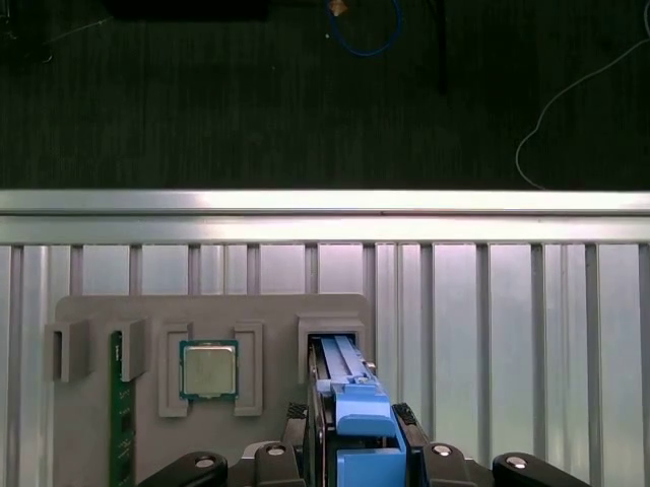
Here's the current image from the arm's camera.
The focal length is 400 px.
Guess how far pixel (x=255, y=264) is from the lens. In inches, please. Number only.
10.7

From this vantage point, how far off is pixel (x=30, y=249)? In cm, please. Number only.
26.5

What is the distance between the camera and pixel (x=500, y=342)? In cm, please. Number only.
27.7

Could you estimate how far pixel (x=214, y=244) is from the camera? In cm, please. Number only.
27.0

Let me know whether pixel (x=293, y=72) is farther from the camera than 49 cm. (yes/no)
Yes

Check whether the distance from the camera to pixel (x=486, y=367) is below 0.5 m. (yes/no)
Yes

